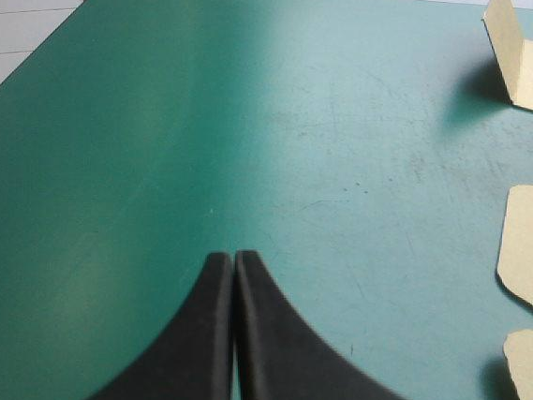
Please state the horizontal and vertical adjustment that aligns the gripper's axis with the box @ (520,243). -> Right by 8.1 in, down by 3.9 in.
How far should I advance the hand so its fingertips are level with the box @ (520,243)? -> 7.4 in.
